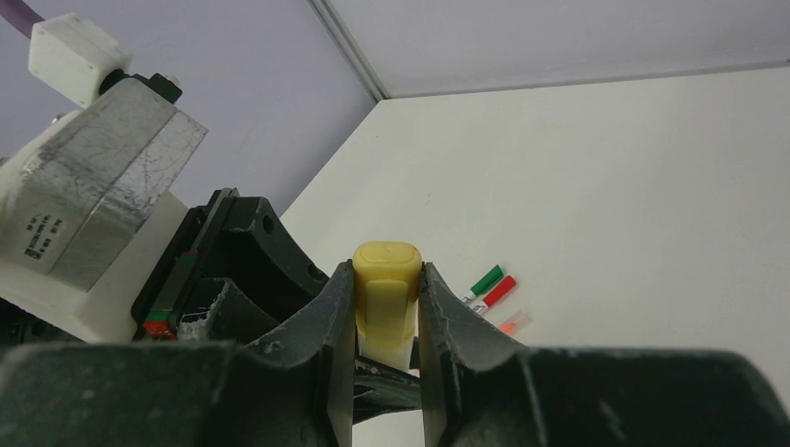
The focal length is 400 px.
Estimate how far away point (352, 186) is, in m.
0.736
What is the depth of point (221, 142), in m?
0.743
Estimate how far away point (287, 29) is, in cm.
78.5
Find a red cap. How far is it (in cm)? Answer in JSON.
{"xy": [506, 284], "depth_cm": 42.8}
